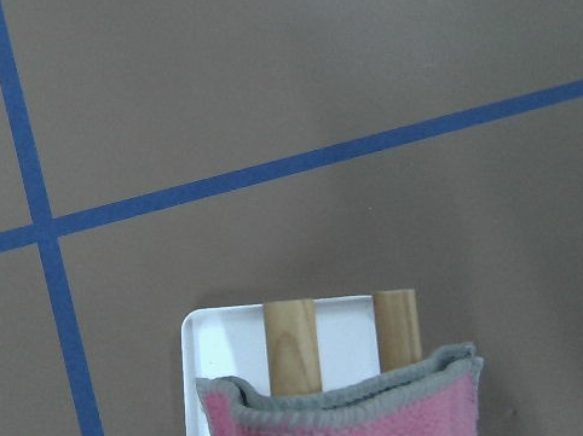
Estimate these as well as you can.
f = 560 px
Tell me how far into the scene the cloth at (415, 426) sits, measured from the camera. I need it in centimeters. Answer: 17.3cm.
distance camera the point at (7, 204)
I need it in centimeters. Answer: 28.2cm.
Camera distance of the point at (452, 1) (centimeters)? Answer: 33.7cm.
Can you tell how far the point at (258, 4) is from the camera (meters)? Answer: 0.319m.
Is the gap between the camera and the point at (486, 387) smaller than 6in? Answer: No.
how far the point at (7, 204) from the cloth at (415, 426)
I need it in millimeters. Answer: 223mm.
